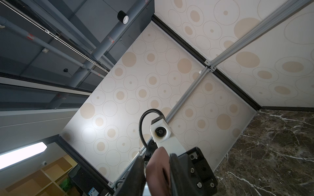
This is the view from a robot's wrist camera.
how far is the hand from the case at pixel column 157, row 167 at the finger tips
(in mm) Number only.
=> 6
